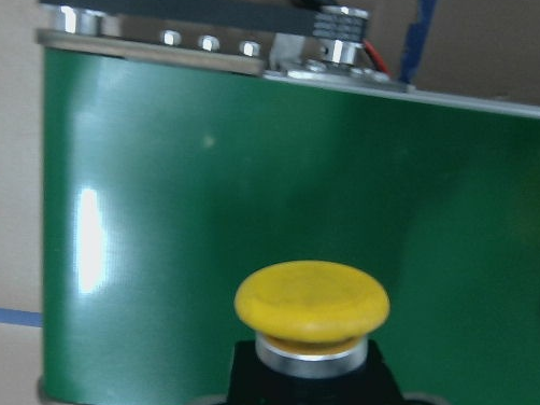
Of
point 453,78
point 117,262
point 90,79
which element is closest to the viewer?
point 90,79

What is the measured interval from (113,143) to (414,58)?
0.496 ft

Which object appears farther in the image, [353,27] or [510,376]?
[510,376]

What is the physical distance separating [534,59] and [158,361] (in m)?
0.23

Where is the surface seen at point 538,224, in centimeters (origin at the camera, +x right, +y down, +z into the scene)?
(10.6, 0.9, 19.8)

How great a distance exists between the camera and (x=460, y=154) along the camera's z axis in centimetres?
18.7

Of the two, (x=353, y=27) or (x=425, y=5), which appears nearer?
(x=353, y=27)

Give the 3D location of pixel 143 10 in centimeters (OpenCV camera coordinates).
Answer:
(-4.4, -6.7, 17.2)

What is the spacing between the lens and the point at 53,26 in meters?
0.17

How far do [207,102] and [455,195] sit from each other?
100 millimetres

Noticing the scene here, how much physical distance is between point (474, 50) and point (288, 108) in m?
0.12

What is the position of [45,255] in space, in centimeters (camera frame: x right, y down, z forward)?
(-8.9, 2.1, 19.7)

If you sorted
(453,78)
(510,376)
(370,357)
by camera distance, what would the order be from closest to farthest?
(370,357), (510,376), (453,78)

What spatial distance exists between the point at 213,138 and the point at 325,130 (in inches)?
1.61

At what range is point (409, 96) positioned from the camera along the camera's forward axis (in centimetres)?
17.9

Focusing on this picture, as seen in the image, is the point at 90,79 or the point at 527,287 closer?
the point at 90,79

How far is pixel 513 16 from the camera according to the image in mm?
239

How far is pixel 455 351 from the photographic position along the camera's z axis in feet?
0.71

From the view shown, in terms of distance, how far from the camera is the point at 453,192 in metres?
0.19

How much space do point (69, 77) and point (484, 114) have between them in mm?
148

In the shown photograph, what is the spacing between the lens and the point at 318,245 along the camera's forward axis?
19.7 centimetres

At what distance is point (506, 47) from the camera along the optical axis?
0.24 meters

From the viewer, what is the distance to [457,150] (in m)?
0.19
